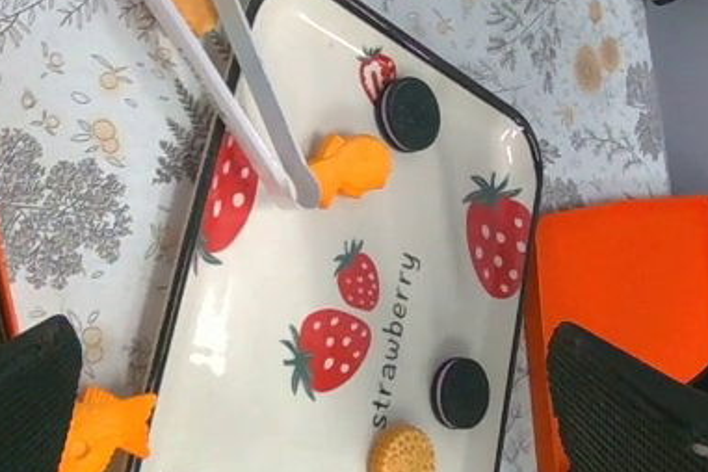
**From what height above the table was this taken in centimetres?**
34.9 centimeters

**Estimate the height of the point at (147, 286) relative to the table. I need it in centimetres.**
0.0 centimeters

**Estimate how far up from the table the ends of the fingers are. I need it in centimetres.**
23.3 centimeters

